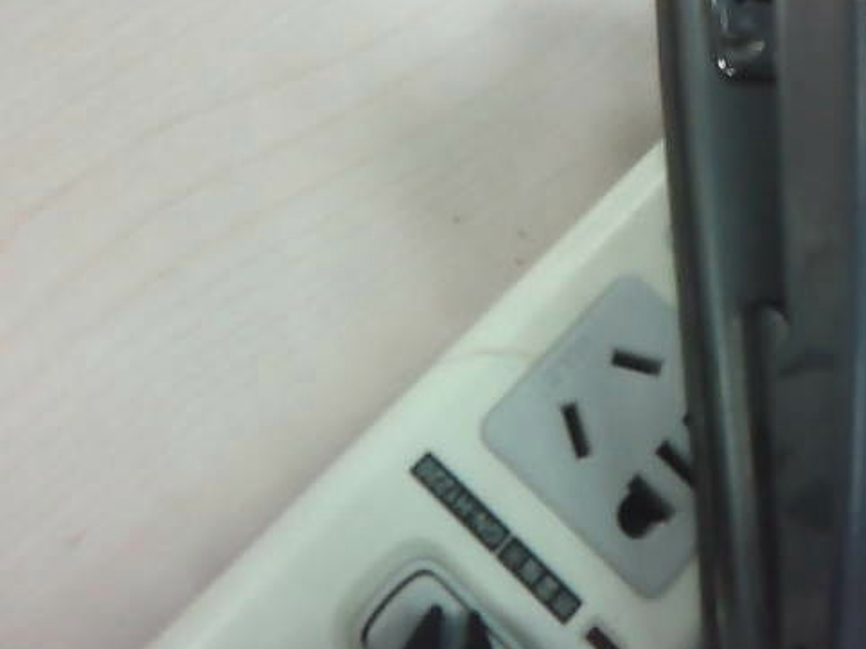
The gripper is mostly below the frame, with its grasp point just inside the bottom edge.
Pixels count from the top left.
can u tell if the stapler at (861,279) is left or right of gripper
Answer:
Right
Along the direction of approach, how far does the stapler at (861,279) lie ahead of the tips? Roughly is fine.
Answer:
Roughly 1 cm
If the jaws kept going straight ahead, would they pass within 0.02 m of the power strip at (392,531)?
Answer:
Yes
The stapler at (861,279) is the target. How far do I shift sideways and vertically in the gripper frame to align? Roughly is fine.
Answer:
Right: 4 cm, then up: 4 cm
